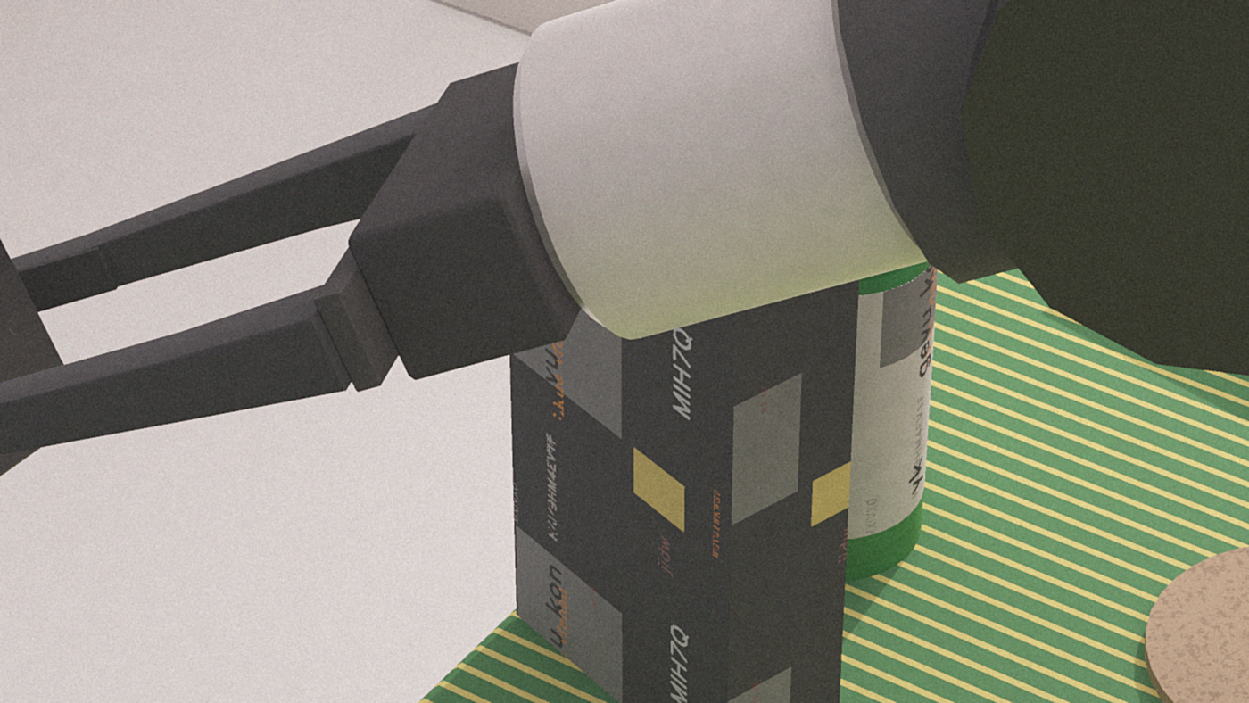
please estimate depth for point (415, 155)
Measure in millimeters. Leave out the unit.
712
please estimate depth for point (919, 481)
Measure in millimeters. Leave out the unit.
960
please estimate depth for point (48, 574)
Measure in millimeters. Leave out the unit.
1981
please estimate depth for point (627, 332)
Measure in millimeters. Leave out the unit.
698
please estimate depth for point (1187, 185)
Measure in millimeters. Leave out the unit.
624
